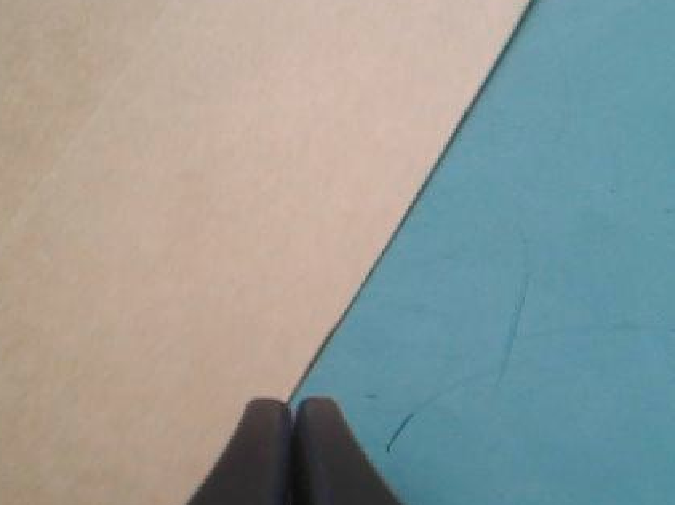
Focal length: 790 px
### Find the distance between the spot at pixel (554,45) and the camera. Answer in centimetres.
About 24.4 centimetres.

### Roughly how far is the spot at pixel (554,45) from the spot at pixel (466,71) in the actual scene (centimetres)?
roughly 2.8 centimetres

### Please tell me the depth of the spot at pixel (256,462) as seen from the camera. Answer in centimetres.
It's 9.6 centimetres away.

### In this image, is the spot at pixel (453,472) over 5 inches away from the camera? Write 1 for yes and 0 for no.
1

